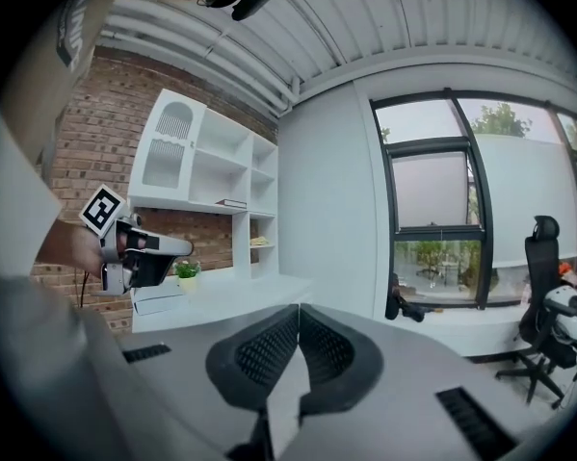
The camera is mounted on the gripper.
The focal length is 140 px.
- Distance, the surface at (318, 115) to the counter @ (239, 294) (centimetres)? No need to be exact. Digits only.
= 183
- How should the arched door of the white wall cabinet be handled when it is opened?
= Pull it gently by its edge.
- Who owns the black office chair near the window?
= The photo does not indicate who owns the chair.
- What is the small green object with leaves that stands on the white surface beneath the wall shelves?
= It is a small potted plant.
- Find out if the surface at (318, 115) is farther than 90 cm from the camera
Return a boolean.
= true
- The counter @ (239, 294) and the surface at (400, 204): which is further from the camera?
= surface at (400, 204)
